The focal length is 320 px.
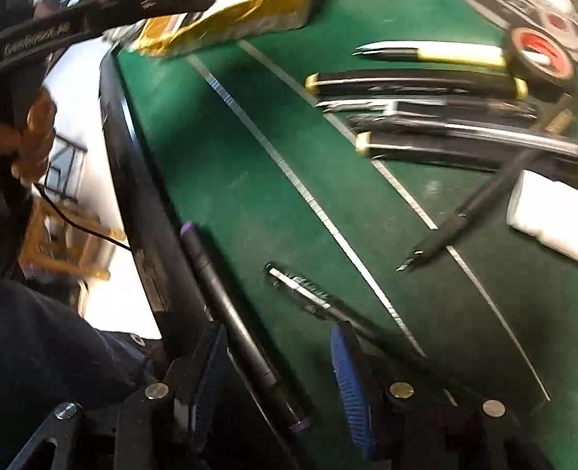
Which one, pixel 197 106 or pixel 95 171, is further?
pixel 95 171

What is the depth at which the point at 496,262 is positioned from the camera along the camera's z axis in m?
0.144

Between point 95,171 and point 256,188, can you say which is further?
point 95,171

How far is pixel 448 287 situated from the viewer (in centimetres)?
15.1

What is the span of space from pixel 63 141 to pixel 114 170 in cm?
201.4

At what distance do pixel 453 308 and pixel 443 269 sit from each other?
0.071ft

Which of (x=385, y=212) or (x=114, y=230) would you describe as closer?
(x=385, y=212)

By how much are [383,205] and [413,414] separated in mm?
129

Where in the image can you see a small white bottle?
(562, 221)

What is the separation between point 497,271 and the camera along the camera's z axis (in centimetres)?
14.3

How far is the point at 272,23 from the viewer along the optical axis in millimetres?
238

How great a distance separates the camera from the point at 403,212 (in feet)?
0.561

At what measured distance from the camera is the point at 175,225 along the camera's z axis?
0.731 feet

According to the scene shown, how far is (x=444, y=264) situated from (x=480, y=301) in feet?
0.095

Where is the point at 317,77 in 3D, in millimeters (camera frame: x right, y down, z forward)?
(21, -111, 204)

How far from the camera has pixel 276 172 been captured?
0.684ft

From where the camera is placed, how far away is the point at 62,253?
4.253 ft

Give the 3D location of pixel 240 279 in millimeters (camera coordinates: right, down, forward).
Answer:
(-31, 28, 198)
